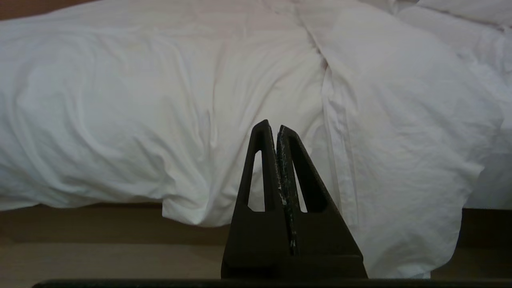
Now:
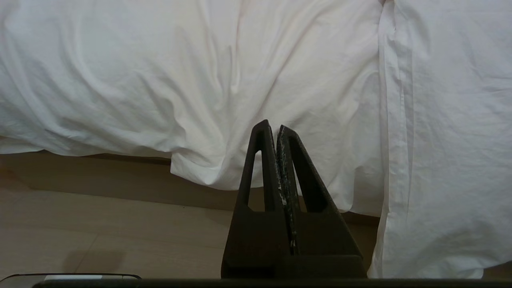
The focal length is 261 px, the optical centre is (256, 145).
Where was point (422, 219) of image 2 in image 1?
[370, 237]
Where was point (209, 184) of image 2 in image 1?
[196, 223]
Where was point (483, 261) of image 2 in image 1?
[424, 266]
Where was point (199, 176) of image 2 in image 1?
[187, 217]
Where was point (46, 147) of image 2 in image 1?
[44, 201]
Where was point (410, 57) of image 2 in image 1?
[345, 113]
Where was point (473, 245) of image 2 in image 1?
[412, 254]
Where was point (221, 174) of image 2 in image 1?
[207, 214]
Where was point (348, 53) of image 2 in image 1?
[300, 112]
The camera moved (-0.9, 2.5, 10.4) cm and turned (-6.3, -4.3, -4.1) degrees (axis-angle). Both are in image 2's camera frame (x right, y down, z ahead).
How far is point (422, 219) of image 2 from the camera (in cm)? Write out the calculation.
Same point in image 1: (370, 237)
Lens distortion: small
With the camera's turn undone = (370, 237) rotated by (6.3, 4.3, 4.1) degrees = (384, 217)
Disparity in x = 384 - 422 = -38 px
Pixels from centre = 384 - 256 = 128 px
Depth = (focal length * move right - pixels from centre * move ahead) / disparity = (261 * (-0.9) - 128 * 10.4) / (-38) = (-234.9 - 1331.2) / (-38) = -1566.1 / (-38) = 41.2 cm
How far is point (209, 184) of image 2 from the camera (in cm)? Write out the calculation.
Same point in image 1: (196, 223)
Lens distortion: small
With the camera's turn undone = (196, 223) rotated by (6.3, 4.3, 4.1) degrees = (213, 188)
Disparity in x = 213 - 209 = 4 px, too small to triangulate
Estimated depth: about 43.6 cm
